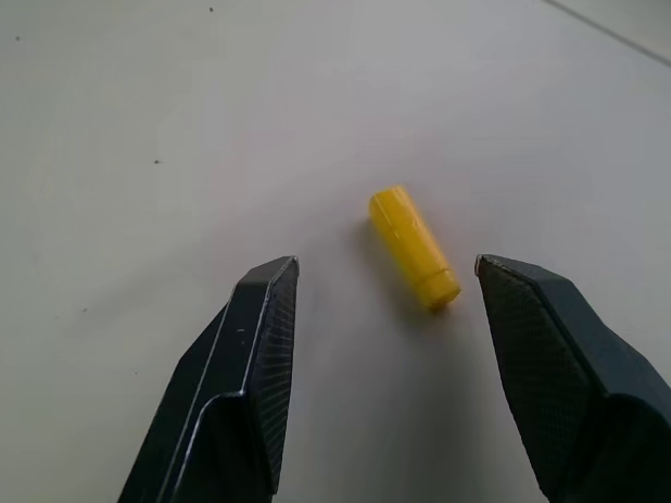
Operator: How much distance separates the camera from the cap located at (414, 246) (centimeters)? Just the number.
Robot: 11
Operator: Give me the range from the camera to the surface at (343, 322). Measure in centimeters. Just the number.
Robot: 11
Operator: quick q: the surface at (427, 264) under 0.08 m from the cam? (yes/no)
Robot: No
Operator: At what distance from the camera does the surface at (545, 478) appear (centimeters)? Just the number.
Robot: 7
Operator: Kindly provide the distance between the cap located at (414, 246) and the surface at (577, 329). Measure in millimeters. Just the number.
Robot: 53
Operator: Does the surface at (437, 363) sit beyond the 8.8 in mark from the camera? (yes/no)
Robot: No
